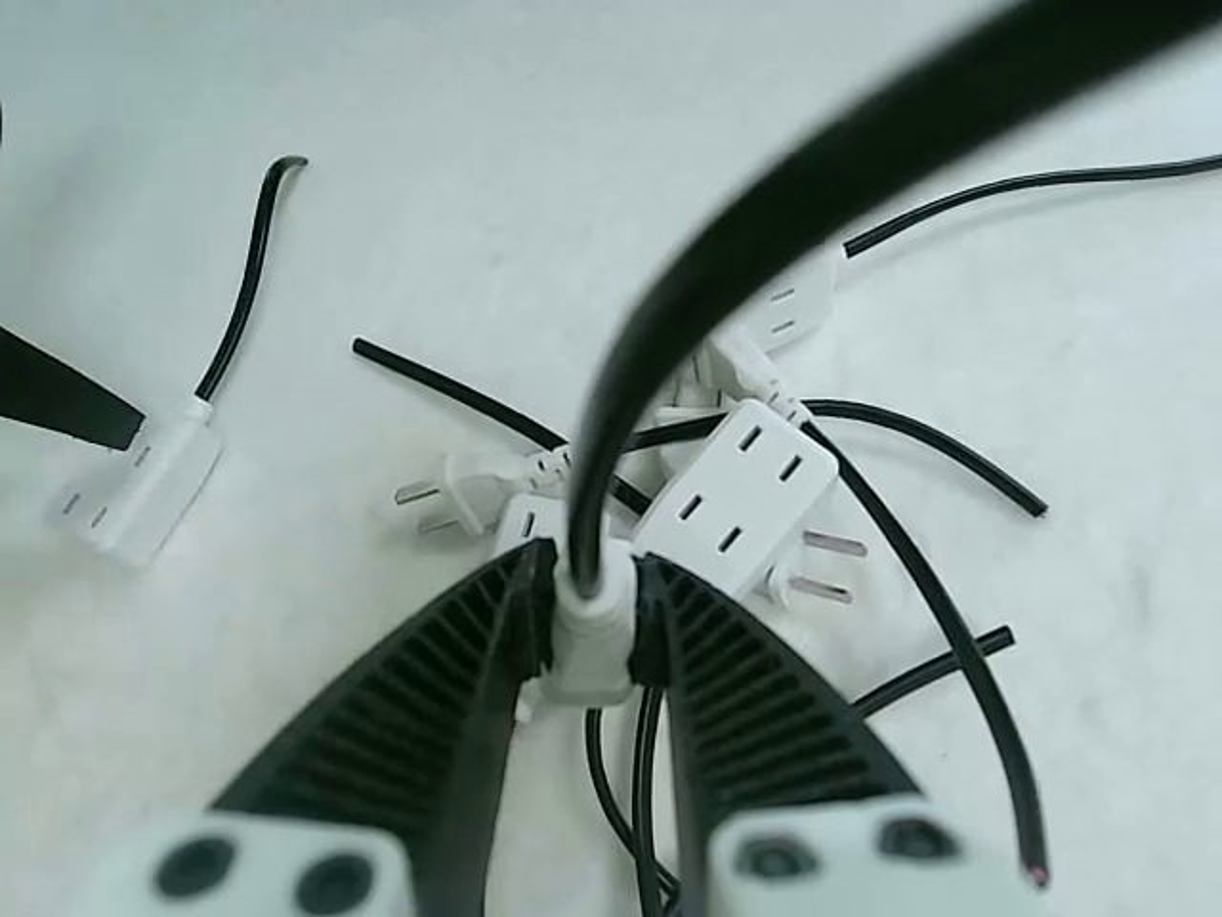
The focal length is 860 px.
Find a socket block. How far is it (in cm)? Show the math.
Location: (736, 493)
Edge pixels: (688, 464), (789, 543)
Apparent size = √((789 − 688)² + (543 − 464)²) = 128 px
True size ≈ 2.9 cm
Depth = focal length × true size / apparent size = 860 × 2.9 / 128 = 19.5 cm
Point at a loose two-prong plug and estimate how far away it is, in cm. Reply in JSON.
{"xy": [461, 501], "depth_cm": 23.6}
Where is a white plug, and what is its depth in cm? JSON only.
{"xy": [583, 640], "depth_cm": 12.2}
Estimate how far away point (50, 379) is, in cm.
20.9
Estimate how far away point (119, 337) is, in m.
0.31
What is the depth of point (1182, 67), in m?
0.28
